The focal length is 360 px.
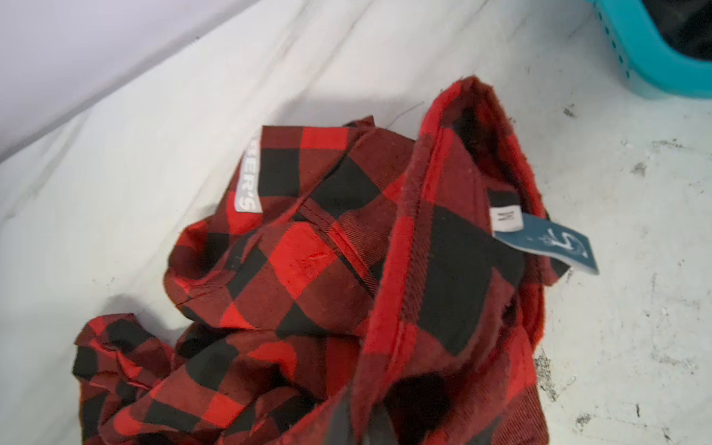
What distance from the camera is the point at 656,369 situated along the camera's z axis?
22.0 centimetres

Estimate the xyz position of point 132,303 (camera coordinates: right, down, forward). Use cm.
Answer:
(-25.2, 8.6, 40.5)

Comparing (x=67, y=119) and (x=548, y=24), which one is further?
(x=67, y=119)

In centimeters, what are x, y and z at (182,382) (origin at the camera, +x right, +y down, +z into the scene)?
(-13.9, 12.1, 29.0)

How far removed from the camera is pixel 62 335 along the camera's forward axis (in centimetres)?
44.9

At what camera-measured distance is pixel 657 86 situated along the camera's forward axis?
14.8cm

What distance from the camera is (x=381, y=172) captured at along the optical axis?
260 mm

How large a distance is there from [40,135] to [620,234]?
731 mm

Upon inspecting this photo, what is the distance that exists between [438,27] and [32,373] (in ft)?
2.018

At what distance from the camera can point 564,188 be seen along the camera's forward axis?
25.1cm

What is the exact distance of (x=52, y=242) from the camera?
47.8cm

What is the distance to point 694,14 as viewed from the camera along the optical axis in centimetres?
17.9

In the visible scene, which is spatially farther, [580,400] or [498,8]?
[498,8]

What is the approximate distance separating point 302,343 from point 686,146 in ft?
0.943

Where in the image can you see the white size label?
(506,217)

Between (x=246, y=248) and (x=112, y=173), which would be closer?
(x=246, y=248)

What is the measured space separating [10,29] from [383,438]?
0.548 meters

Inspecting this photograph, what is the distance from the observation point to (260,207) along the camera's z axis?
0.312m
